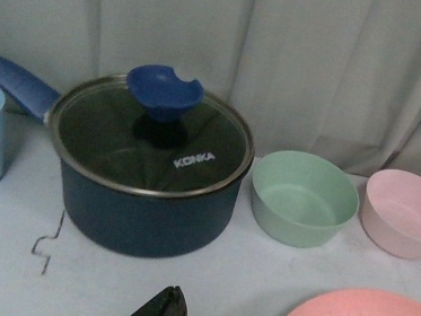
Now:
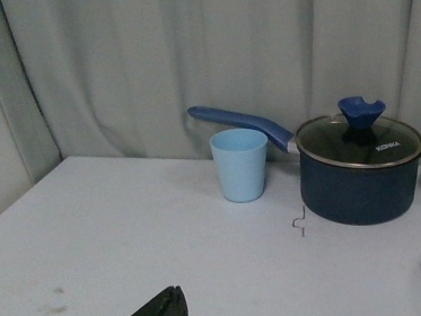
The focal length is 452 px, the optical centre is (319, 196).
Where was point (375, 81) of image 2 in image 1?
[202, 43]
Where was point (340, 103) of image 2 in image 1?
[133, 77]
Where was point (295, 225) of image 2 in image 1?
[36, 250]
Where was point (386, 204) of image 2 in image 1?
[183, 237]
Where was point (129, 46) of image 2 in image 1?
out of view
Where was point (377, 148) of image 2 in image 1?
[176, 162]
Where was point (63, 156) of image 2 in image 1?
out of view
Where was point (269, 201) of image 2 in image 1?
[8, 195]
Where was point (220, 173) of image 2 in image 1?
out of view
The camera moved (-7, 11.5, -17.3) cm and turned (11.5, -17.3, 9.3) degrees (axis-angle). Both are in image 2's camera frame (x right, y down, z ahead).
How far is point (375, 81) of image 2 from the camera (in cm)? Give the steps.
Match in image 1: (202, 43)
Lens distortion: small
Without the rotation = (202, 43) rotated by (-11.5, 17.3, -9.3) degrees = (329, 151)
Disparity in y = 151 - 81 = 70 px
Pixels from centre = 151 - 196 = -45 px
Depth = (focal length * move down - pixels from centre * move ahead) / disparity = (452 * 11.5 - (-45) * (-17.3)) / 70 = (5198 - 778.5) / 70 = 4419.5 / 70 = 63.1 cm
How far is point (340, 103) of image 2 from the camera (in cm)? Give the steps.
Match in image 1: (133, 77)
Lens distortion: small
Without the rotation = (133, 77) rotated by (-11.5, 17.3, -9.3) degrees = (274, 194)
Disparity in y = 194 - 103 = 91 px
Pixels from centre = 194 - 196 = -2 px
Depth = (focal length * move down - pixels from centre * move ahead) / disparity = (452 * 11.5 - (-2) * (-17.3)) / 91 = (5198 - 34.6) / 91 = 5163.4 / 91 = 56.7 cm
